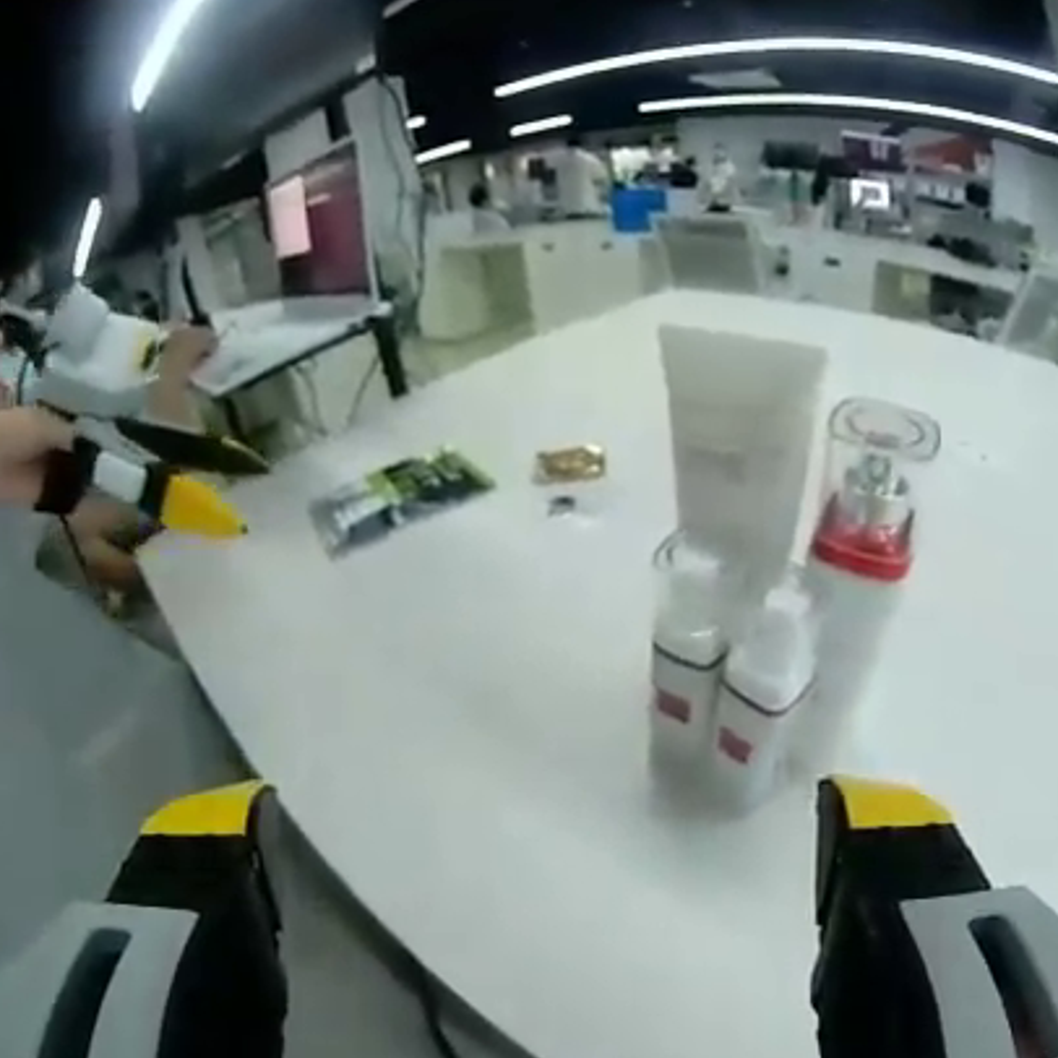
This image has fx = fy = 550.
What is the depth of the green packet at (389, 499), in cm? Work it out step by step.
Actual size ≈ 15.9 cm
Opposite edges: (318, 532), (470, 464)
Apparent size = √((470 − 318)² + (532 − 464)²) = 167 px
Distance = focal length × actual size / apparent size = 550 × 15.9 / 167 = 52.4 cm
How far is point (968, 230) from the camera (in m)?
2.174
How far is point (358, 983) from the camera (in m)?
0.184
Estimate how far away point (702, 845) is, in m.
0.210
